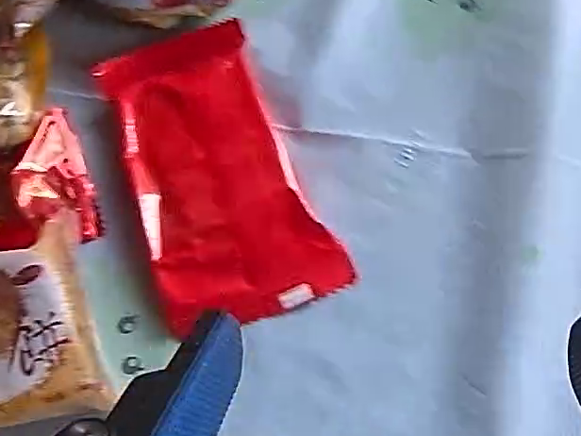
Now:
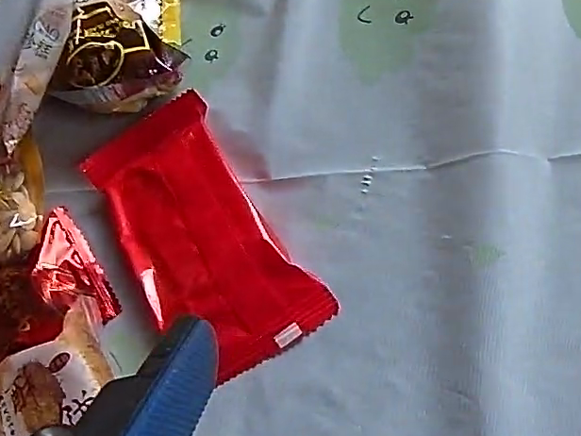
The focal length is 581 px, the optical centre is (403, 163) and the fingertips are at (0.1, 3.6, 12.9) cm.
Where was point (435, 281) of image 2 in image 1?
[464, 268]
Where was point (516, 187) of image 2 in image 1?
[560, 193]
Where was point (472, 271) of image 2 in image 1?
[506, 266]
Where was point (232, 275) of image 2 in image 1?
[248, 220]
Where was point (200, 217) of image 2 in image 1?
[223, 151]
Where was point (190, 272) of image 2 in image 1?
[201, 207]
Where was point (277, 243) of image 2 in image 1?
[304, 196]
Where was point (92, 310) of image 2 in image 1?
[74, 226]
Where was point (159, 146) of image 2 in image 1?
[190, 67]
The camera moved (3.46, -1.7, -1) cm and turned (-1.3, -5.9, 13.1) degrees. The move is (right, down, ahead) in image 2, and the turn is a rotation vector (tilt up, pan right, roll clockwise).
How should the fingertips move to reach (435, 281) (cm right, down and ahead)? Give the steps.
Match in image 1: (464, 268)
Lens distortion: small
Corrected for the turn = (464, 268) rotated by (1.3, 5.9, -13.1) degrees = (546, 233)
Shift in x = 546 - 435 = 111 px
Pixels from centre = 546 - 403 = 143 px
Depth = (focal length * move right - pixels from centre * move ahead) / shift = (581 * 3.46 - 143 * (-1)) / 111 = (2010.26 - (-143)) / 111 = 2153.26 / 111 = 19.4 cm
Right of the camera = (x - centre x) * depth / focal length = (435 - 403) * 19.4 / 581 = 1.1 cm
Down from the camera = (y - centre y) * depth / focal length = (281 - 163) * 19.4 / 581 = 3.9 cm
From the fingertips = (right, down, depth) - fingertips = (1.1, 3.9, 19.4) - (0.1, 3.6, 12.9) = (1.0, 0.3, 6.5) cm
Between the fingers? no
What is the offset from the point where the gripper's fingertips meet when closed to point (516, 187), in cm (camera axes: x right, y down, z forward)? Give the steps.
Match in image 1: (560, 193)
Lens distortion: small
Corrected for the turn = (560, 193) rotated by (1.3, 5.9, -13.1) degrees = (627, 136)
Shift in x = 627 - 516 = 111 px
Pixels from centre = 627 - 403 = 224 px
Depth = (focal length * move right - pixels from centre * move ahead) / shift = (581 * 3.46 - 224 * (-1)) / 111 = (2010.26 - (-224)) / 111 = 2234.26 / 111 = 20.1 cm
Right of the camera = (x - centre x) * depth / focal length = (516 - 403) * 20.1 / 581 = 3.9 cm
Down from the camera = (y - centre y) * depth / focal length = (187 - 163) * 20.1 / 581 = 0.8 cm
From the fingertips = (right, down, depth) - fingertips = (3.9, 0.8, 20.1) - (0.1, 3.6, 12.9) = (3.8, -2.8, 7.2) cm
Between the fingers? no
